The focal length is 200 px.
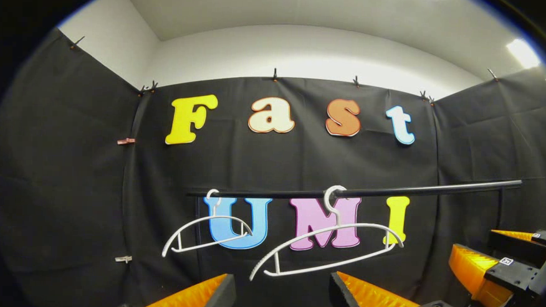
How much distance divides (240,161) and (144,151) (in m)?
0.574

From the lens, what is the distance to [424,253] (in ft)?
2.672

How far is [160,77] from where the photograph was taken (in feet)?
4.281

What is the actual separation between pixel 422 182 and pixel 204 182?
49.15 inches

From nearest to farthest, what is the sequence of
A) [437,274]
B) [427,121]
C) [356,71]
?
[437,274] < [427,121] < [356,71]

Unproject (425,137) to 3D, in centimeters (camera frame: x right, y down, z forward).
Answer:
(100.0, -16.7, 104.2)

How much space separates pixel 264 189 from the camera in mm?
945

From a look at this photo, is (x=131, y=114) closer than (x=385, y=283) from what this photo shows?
No

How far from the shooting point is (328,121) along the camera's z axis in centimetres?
105.4

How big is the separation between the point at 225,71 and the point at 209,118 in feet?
1.709

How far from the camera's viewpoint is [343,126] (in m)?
1.045

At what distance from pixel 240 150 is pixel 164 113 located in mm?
571

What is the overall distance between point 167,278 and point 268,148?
96.7 centimetres

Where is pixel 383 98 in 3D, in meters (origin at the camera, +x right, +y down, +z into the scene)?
(0.697, -0.438, 1.113)

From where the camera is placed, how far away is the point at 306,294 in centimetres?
73.5

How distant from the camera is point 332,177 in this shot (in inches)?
37.22

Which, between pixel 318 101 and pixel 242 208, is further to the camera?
pixel 318 101

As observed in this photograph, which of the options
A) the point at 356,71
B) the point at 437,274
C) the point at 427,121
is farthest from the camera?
the point at 356,71

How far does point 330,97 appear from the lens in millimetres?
1111

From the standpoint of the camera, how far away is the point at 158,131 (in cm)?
102.2

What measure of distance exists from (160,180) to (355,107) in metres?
1.184

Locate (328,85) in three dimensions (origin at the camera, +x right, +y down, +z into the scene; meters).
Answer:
(0.331, -0.489, 1.141)

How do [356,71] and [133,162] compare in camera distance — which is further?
[356,71]
